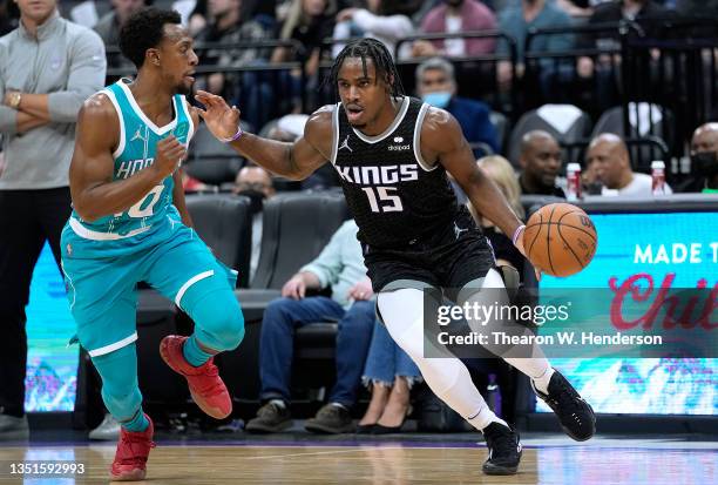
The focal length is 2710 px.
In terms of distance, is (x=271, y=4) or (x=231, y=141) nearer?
(x=231, y=141)

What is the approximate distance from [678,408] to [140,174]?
4.45 meters

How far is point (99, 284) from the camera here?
11989 mm

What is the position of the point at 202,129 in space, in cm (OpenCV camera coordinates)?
(-133, -96, 2308)

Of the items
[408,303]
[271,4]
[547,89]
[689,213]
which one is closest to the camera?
[408,303]

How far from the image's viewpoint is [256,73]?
23.4 meters

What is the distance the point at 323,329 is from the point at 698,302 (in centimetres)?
284

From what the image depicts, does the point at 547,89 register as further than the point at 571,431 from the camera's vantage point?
Yes

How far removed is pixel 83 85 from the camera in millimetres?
15556

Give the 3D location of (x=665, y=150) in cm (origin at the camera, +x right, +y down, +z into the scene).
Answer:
(216, -64, 1910)

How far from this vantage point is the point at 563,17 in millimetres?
22942

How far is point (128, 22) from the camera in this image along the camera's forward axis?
12.3 metres

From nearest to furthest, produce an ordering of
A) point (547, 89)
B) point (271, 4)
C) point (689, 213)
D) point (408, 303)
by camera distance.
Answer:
1. point (408, 303)
2. point (689, 213)
3. point (547, 89)
4. point (271, 4)

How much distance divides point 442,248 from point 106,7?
17.6m

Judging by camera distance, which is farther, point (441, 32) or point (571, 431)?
point (441, 32)

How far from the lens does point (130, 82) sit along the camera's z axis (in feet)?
40.4

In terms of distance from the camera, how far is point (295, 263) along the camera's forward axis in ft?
59.8

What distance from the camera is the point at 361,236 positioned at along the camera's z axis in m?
12.4

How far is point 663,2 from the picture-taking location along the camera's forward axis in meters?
24.0

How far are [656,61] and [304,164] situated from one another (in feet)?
29.9

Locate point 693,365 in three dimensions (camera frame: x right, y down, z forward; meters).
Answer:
(1.81, 0.67, 14.63)

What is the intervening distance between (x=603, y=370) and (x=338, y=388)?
73.5 inches

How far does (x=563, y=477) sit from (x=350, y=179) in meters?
1.69
